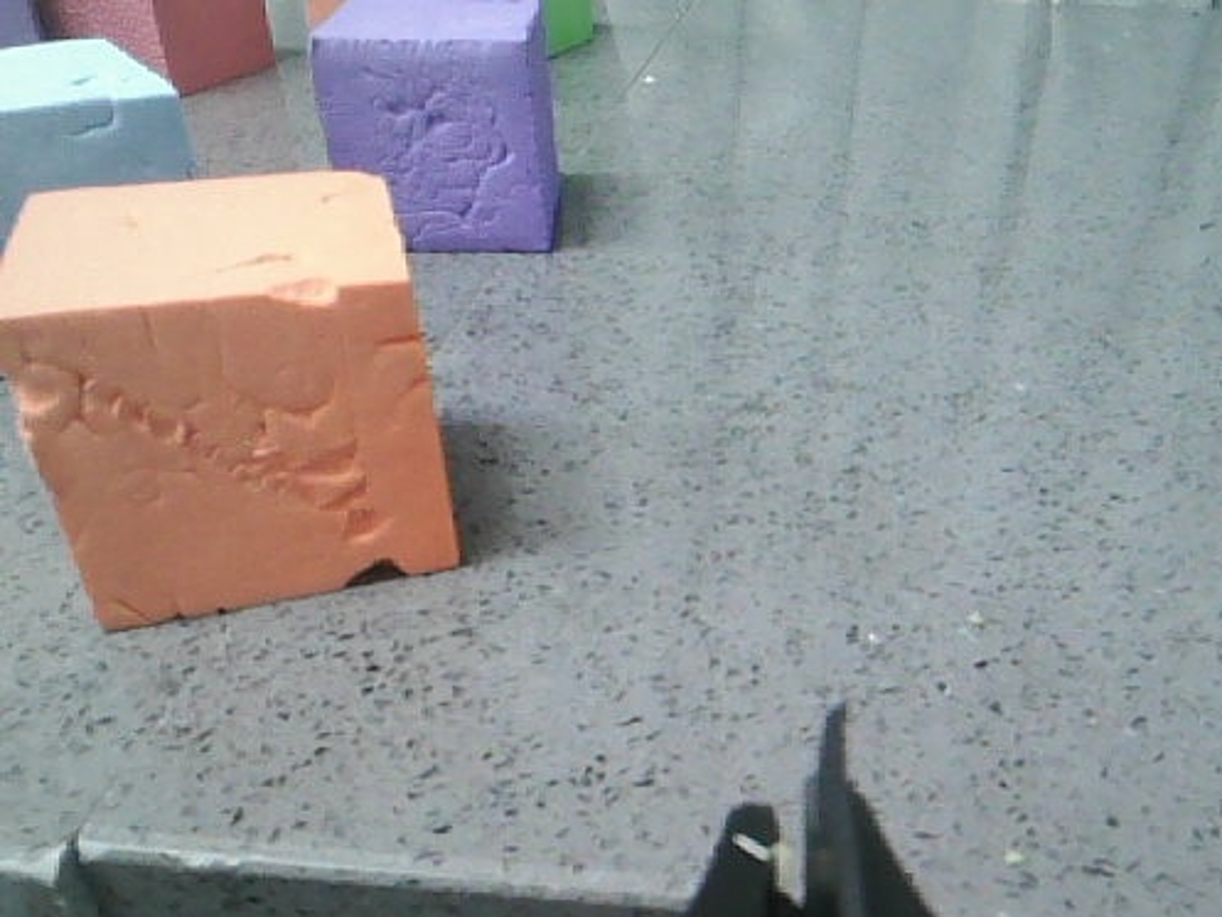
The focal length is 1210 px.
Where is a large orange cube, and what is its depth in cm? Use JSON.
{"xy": [215, 350], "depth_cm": 19.5}
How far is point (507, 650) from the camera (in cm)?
21.4
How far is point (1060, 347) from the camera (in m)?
0.319
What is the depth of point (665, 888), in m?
0.173
